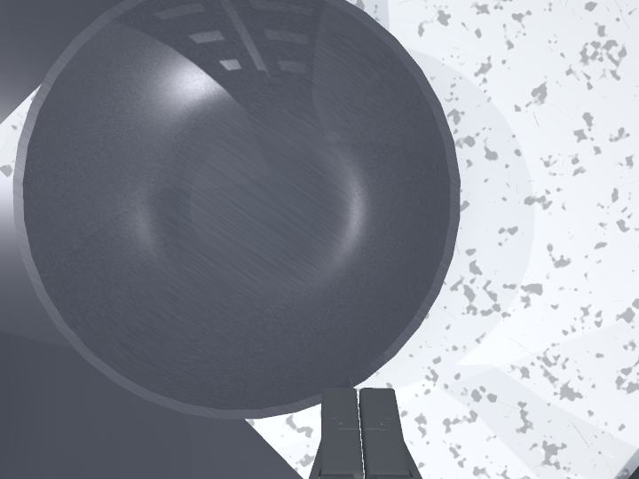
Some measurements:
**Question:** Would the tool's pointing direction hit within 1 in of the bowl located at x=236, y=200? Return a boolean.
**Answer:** false

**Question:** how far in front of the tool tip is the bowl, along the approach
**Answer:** about 2.5 in

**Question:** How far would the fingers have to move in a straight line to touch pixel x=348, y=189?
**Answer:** about 3.0 in

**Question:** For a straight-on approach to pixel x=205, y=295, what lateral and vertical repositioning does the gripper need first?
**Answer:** left by 2.2 in and up by 0.2 in

